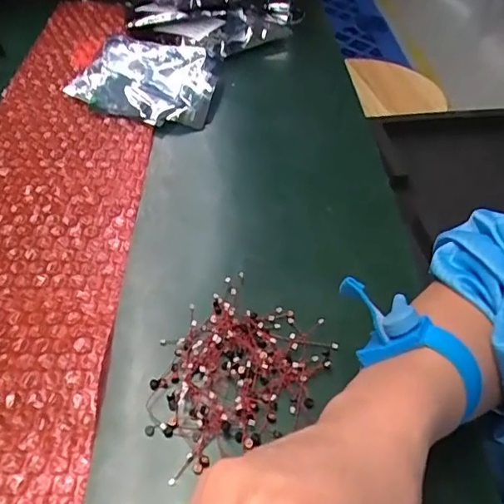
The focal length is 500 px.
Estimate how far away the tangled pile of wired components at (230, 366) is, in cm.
27.7
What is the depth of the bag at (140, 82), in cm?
44.8
